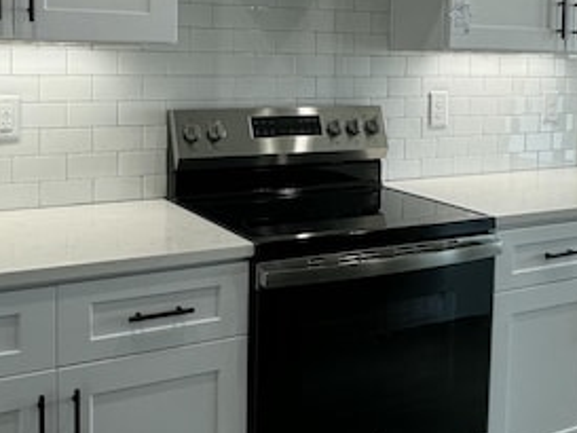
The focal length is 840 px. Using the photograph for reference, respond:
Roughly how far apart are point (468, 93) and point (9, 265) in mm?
1889

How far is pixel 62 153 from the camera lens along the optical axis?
2.47 m

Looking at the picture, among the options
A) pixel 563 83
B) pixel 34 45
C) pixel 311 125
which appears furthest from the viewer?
pixel 563 83

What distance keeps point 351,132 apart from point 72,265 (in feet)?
4.13

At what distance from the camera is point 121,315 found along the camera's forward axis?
197 cm

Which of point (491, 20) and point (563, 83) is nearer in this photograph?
point (491, 20)

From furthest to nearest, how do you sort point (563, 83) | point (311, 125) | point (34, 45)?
1. point (563, 83)
2. point (311, 125)
3. point (34, 45)

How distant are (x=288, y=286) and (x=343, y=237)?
0.20 meters

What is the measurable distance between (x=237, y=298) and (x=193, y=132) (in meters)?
0.69

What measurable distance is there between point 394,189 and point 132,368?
124 centimetres

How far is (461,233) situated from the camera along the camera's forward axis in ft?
7.83

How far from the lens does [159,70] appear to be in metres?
2.55

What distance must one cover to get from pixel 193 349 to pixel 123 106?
0.84 m

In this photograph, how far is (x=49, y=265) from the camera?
1.86 metres

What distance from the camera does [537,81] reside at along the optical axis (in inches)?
129

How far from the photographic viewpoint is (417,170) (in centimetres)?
307

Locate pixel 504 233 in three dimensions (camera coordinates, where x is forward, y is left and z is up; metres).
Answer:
(2.49, -0.64, -0.05)

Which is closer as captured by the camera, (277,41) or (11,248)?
(11,248)

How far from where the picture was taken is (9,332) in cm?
186

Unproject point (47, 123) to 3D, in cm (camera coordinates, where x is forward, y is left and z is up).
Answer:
(243, 70, 27)

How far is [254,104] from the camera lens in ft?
8.91

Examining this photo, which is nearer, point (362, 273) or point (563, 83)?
point (362, 273)

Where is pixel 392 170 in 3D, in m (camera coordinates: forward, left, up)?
(3.01, -0.37, 0.17)
